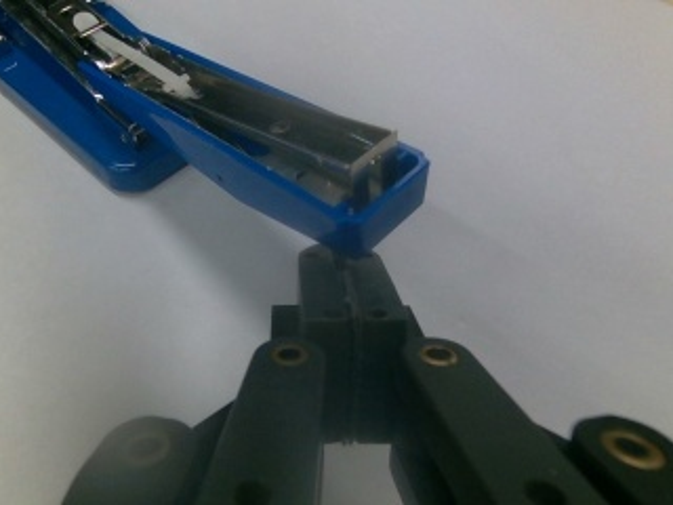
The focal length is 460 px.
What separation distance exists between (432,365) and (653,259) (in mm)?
124

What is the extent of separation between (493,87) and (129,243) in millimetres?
155

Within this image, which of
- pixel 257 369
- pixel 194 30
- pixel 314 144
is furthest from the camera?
pixel 194 30

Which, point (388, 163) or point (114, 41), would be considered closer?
point (388, 163)

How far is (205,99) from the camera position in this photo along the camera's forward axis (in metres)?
0.108

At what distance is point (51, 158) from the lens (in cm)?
15.1

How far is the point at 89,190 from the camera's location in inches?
5.75

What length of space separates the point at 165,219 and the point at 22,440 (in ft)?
0.236

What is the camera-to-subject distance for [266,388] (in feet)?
0.204

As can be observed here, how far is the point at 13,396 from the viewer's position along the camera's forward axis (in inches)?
4.33

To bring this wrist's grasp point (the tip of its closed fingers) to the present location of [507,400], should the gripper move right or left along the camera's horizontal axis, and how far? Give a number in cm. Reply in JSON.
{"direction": "right", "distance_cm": 2.4}

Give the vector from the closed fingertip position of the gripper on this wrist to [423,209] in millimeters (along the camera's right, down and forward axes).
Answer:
(31, -21, 44)

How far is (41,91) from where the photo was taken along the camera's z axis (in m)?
0.153

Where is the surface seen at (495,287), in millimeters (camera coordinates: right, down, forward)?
(48, 11, 144)

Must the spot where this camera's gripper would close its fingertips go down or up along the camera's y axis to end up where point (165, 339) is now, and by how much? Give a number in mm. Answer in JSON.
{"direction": "down", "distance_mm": 18}

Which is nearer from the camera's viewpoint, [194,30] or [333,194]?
[333,194]

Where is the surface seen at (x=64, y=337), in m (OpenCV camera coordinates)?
(-0.075, 0.024, 0.120)

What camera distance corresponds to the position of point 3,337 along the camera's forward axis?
0.385 feet

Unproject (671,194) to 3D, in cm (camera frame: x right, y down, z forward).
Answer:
(11.8, -2.1, 17.2)

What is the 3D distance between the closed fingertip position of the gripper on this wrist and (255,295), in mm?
31

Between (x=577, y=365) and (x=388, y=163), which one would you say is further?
(x=577, y=365)

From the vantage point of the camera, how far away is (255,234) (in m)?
0.144

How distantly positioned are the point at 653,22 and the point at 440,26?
0.104 meters

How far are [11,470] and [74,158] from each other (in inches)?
3.93

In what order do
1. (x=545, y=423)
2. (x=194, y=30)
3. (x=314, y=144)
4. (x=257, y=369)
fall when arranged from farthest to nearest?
(x=194, y=30) → (x=545, y=423) → (x=314, y=144) → (x=257, y=369)

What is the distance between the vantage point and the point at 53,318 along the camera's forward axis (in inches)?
4.80

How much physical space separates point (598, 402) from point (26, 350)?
0.508ft
